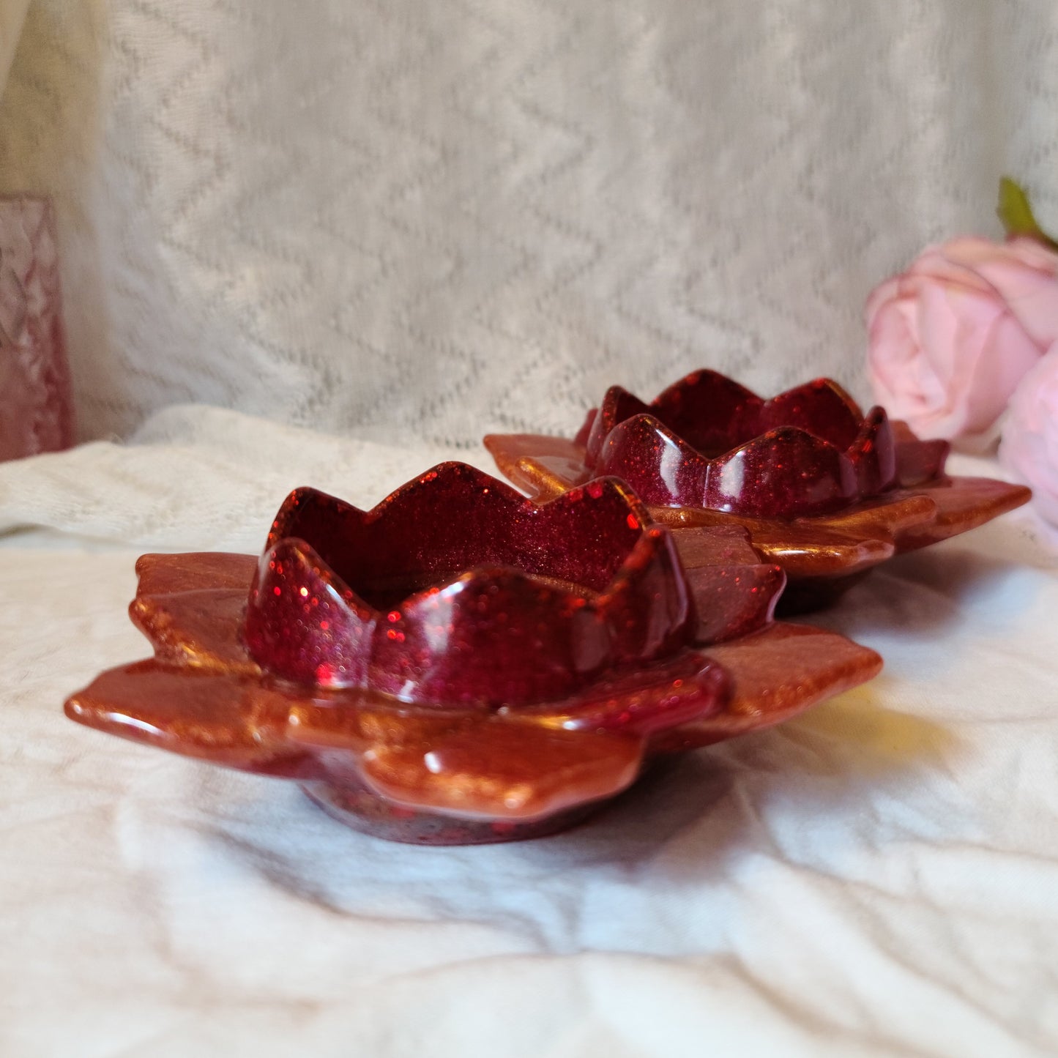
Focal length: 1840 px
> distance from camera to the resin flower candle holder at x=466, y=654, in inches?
It's 10.8 inches away.
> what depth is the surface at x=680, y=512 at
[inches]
It's 14.4 inches away.
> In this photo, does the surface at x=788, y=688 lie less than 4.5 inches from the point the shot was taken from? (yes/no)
No.
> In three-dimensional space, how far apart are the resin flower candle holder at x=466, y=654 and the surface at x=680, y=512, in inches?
About 4.1 inches, straight-line.
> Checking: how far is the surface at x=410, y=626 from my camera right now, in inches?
I'd say 10.9 inches.
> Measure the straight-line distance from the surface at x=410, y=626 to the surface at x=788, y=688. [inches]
My estimate is 2.3 inches.
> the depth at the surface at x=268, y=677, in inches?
I'd say 11.2 inches.
